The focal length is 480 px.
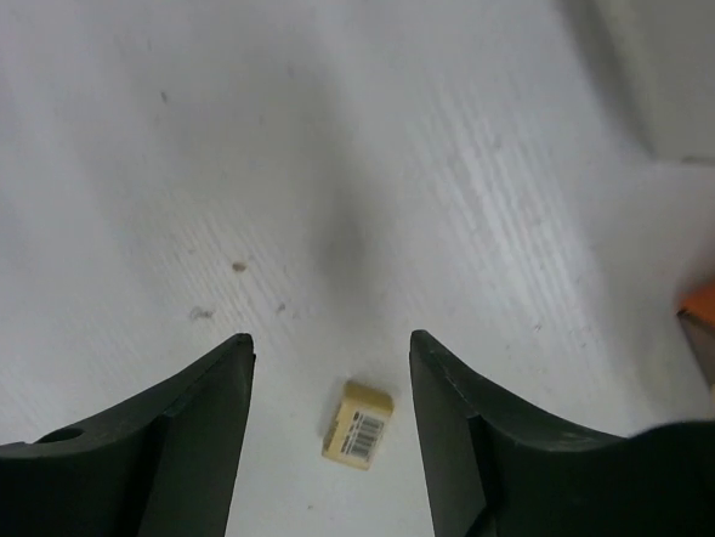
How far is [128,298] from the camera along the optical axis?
0.202m

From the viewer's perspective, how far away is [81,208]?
192mm

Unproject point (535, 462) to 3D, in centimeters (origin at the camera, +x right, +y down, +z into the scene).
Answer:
(1.9, 2.0, 4.9)

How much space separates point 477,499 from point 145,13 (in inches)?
7.37

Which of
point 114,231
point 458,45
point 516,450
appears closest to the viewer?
point 516,450

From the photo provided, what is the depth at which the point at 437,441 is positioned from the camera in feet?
0.339

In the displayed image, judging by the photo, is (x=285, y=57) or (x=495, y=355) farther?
(x=495, y=355)

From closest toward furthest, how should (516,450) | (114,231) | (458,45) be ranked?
(516,450)
(458,45)
(114,231)

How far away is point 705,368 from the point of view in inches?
7.42

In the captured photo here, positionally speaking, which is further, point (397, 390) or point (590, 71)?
point (397, 390)

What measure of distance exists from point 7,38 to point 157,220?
0.083 meters

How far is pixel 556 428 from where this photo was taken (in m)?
0.074

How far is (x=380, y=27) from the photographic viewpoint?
0.560 feet

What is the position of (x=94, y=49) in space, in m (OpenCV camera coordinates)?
(-0.097, -0.081, 0.176)

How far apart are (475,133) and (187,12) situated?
11.3 centimetres

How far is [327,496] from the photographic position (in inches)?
8.91

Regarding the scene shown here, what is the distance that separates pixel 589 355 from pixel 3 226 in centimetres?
25.1

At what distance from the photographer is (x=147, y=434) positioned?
7.3 cm

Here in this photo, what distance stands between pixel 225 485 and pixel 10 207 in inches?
6.21

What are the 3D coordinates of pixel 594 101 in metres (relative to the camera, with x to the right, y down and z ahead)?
(0.085, -0.060, 0.174)

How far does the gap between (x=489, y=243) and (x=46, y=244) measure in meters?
0.182

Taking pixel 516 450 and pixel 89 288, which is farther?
pixel 89 288

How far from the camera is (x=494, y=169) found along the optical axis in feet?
0.599
